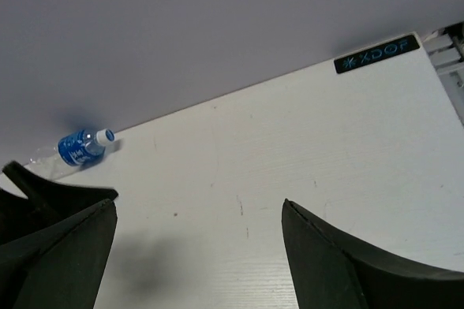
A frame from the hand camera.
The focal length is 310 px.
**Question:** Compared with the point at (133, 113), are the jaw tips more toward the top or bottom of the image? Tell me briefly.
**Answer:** The jaw tips are nearer the bottom of the image than the point at (133, 113).

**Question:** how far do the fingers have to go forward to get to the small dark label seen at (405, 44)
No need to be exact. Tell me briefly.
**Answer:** 34 cm from the fingertips.

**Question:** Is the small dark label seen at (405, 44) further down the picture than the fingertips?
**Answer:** No.

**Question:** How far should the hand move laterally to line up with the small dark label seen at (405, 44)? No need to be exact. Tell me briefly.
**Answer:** Around 28 cm to the right.

